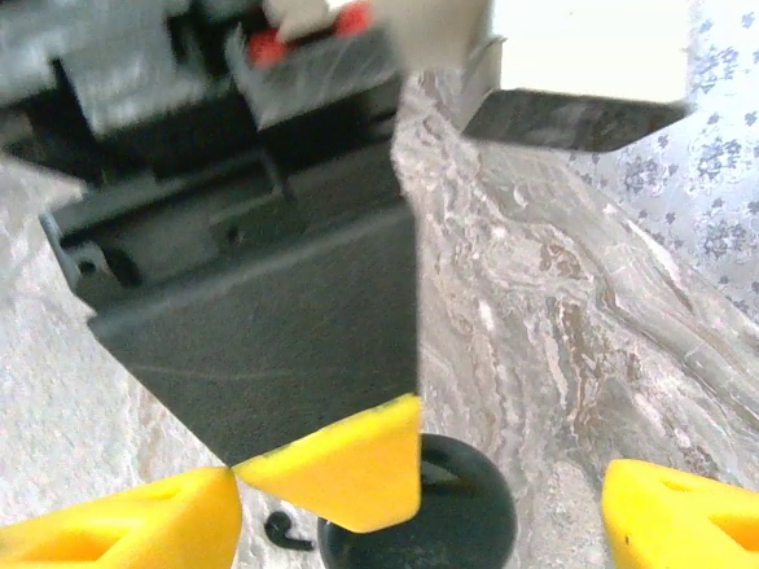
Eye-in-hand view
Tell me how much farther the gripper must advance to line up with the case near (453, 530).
1.1 centimetres.
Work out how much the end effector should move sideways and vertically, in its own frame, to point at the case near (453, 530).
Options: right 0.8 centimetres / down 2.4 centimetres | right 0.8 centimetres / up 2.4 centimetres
right 0.8 centimetres / down 2.4 centimetres
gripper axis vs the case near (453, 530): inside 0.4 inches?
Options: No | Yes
No
